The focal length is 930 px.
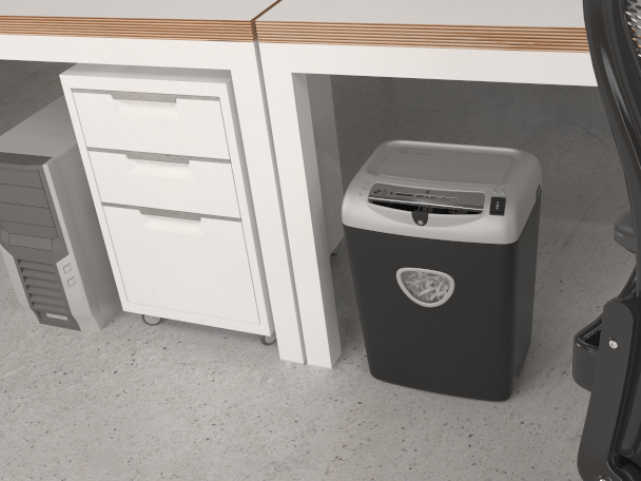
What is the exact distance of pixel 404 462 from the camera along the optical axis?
5.74ft

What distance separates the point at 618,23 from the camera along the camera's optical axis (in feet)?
2.97

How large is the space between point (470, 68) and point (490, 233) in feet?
0.97

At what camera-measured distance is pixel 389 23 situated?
5.06ft

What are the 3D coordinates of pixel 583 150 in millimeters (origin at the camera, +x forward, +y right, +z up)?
(2751, 771, 264)

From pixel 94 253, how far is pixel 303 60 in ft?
2.66

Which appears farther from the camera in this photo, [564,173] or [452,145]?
[564,173]

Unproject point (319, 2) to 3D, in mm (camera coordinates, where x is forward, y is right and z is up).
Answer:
(1684, -1, 428)

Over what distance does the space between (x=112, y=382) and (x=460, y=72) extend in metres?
1.05

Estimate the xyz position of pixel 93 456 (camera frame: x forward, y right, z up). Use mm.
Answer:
(1858, -454, -431)

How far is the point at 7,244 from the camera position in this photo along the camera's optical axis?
216cm

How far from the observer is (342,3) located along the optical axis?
1664mm

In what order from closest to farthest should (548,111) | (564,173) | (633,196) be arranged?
(633,196) < (564,173) < (548,111)

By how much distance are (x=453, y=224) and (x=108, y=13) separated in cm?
77

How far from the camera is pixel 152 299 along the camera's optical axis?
2.12 m

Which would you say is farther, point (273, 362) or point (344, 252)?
point (344, 252)

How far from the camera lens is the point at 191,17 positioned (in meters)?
1.70

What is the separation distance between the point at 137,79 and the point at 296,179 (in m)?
0.37

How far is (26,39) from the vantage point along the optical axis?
6.13 ft

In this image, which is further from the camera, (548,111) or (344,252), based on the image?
(548,111)

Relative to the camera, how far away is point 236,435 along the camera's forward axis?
1.86 metres

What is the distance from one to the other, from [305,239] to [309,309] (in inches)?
6.8

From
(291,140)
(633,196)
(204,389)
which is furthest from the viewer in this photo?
(204,389)
